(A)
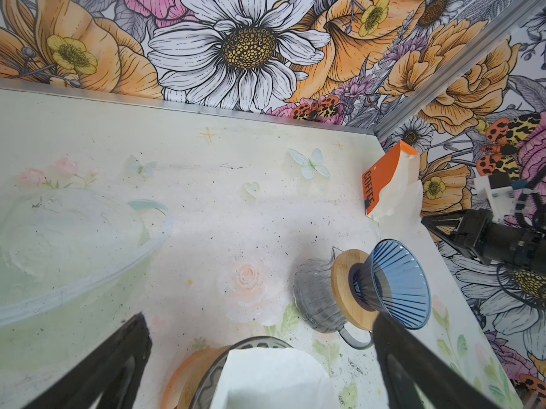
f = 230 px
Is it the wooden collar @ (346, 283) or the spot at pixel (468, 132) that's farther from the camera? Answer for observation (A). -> The spot at pixel (468, 132).
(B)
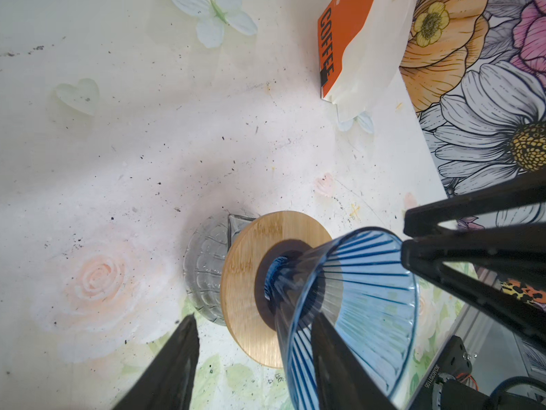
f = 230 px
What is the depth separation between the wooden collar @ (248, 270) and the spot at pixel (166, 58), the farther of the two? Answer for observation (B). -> Around 8.9 centimeters.
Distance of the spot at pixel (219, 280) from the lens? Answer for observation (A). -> Around 34.7 centimeters.
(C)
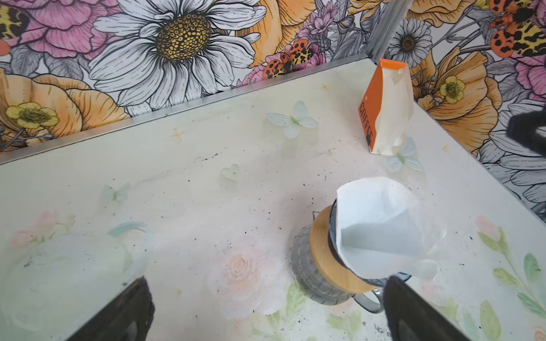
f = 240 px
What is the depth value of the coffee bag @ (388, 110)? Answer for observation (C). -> Around 46.3 centimeters.
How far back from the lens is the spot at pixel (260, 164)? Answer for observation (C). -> Around 46.8 centimeters.
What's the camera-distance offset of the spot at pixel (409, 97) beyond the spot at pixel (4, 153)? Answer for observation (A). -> Around 43.8 centimeters.
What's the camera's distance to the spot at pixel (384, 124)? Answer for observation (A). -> Around 80.0 centimeters.
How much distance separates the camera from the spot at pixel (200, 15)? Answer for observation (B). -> Around 26.5 centimeters.
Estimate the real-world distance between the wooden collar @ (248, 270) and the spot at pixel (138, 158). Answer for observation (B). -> Around 15.9 centimeters.
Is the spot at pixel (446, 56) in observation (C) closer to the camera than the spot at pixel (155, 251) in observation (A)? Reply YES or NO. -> NO.
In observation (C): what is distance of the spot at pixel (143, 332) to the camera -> Around 9.1 centimeters.
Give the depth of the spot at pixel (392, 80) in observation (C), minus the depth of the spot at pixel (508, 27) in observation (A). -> -9.2 centimeters.
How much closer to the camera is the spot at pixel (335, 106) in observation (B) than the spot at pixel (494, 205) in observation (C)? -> 13.1 centimeters.
